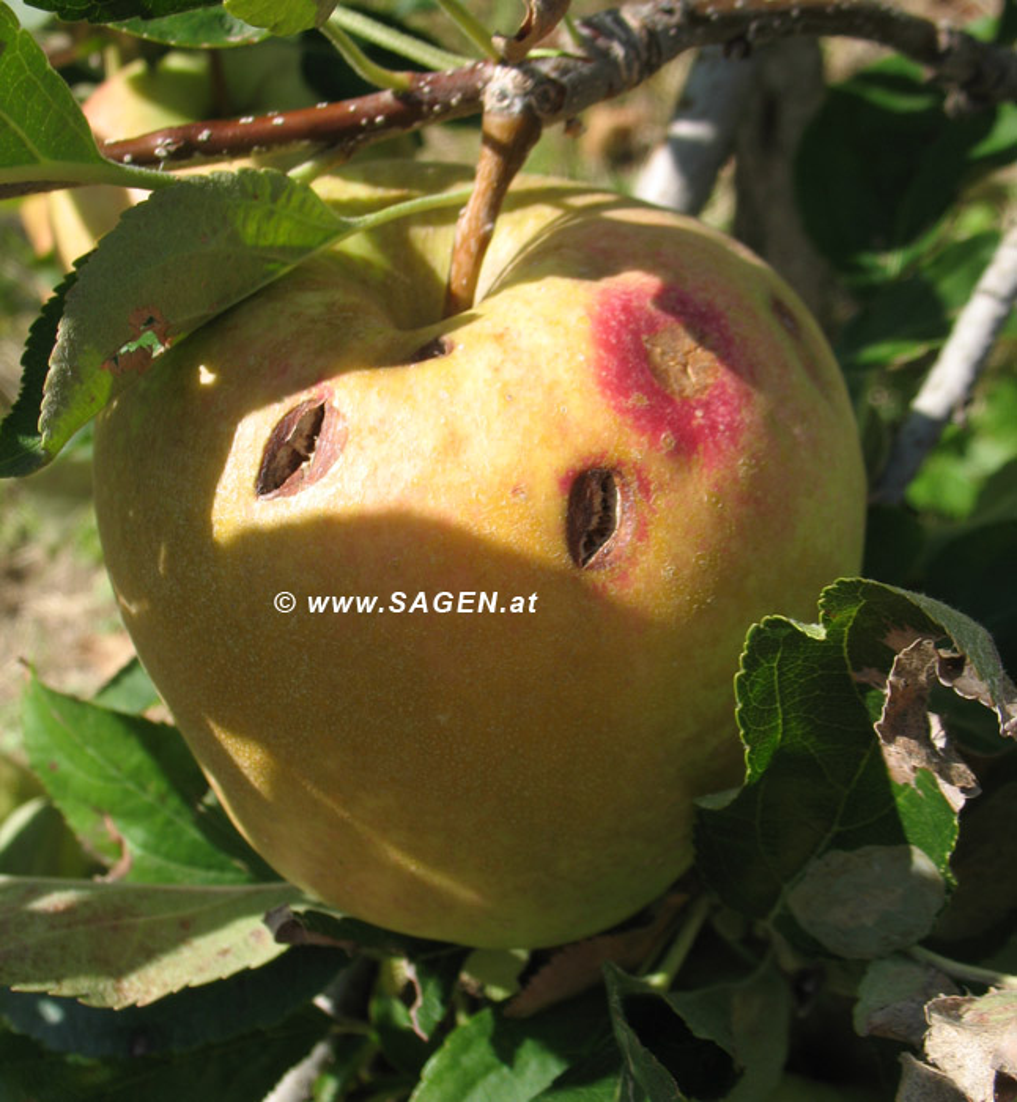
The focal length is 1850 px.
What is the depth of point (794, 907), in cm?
19.2
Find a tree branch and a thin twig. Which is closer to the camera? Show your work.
Tree branch: at (698, 133), depth: about 29.3 cm
Thin twig: at (490, 189), depth: about 19.1 cm
Comparison: 19.1 < 29.3
Answer: thin twig
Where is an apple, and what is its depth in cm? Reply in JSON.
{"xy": [479, 551], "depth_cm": 17.0}
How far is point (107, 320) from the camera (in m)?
0.174
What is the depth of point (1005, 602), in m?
0.232
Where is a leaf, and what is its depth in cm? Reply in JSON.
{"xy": [180, 279], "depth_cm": 17.8}
